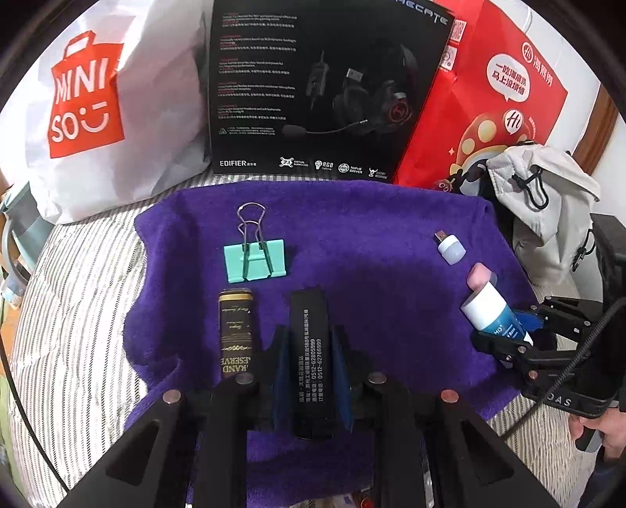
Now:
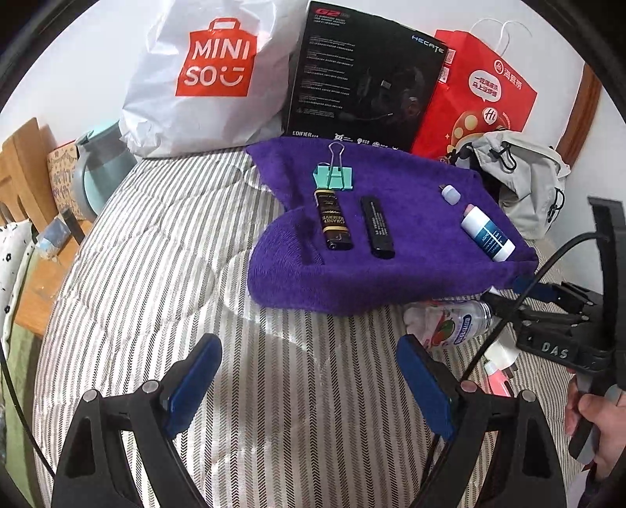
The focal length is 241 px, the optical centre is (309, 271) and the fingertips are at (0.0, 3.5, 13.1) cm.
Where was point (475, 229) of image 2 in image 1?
[483, 320]
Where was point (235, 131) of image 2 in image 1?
[131, 183]
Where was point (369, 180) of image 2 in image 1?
[322, 243]
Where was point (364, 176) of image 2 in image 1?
[317, 234]
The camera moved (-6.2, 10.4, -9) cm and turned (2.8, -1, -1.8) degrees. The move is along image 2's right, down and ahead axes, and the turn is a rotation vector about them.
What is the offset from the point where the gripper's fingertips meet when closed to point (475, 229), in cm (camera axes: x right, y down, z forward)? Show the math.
In image 1: (483, 320)
Lens distortion: too large to triangulate
Depth ≈ 24.1 cm
Right of the camera ≈ 20.4 cm
Down from the camera ≈ -5.2 cm
From the fingertips = (right, down, depth) − fingertips = (20.4, -5.2, 24.1) − (0.0, 3.5, 13.1) = (20.4, -8.7, 11.0) cm
If I closed now, would that point be between the fingertips? no
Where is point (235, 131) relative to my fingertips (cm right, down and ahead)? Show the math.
In image 1: (131, 183)
Lens distortion: too large to triangulate
Depth ≈ 26.1 cm
Right of the camera ≈ -9.5 cm
Down from the camera ≈ -18.1 cm
From the fingertips = (right, down, depth) − fingertips = (-9.5, -18.1, 26.1) − (0.0, 3.5, 13.1) = (-9.5, -21.6, 13.0) cm
If I closed now, would that point be between the fingertips? no
